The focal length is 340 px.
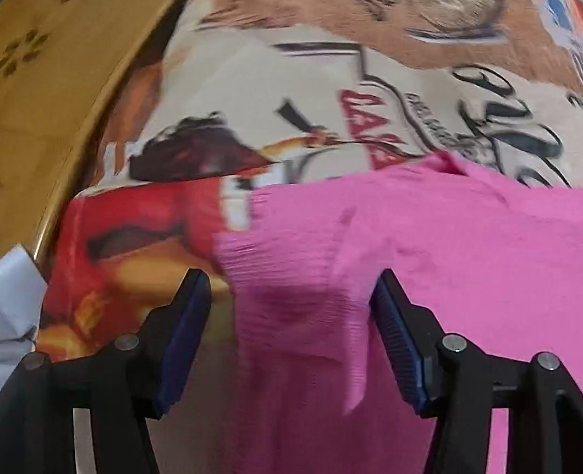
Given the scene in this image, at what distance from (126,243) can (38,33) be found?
13.87 inches

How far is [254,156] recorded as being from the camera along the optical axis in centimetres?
19.9

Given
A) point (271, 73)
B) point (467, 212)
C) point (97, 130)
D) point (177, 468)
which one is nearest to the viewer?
point (177, 468)

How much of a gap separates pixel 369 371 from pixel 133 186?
14.1 cm

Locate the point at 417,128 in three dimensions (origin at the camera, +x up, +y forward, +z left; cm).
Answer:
(8.1, 23.9, -9.8)

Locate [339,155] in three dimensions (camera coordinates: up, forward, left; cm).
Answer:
(4.9, 19.9, -2.9)

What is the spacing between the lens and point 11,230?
0.20 meters

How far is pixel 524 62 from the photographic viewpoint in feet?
0.85

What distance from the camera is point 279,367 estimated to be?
0.369ft

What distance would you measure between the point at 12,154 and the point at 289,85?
249 millimetres

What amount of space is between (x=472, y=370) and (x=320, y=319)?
5.5 cm

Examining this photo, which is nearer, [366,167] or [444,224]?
[444,224]

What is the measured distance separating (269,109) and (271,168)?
6.5 cm

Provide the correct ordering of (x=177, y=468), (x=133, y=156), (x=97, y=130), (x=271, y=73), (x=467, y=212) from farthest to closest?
(x=97, y=130) → (x=271, y=73) → (x=133, y=156) → (x=467, y=212) → (x=177, y=468)

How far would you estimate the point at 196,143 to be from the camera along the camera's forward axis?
0.19 m

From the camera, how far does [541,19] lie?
291mm

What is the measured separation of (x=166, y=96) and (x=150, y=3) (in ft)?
0.67

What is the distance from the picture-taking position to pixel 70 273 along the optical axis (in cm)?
12.9

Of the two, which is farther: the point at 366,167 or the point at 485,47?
the point at 485,47

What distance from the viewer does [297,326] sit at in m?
0.11

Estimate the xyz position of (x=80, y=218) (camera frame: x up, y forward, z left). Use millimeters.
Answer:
(6, 140, 101)

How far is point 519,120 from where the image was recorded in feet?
0.70

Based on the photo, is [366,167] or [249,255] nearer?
[249,255]
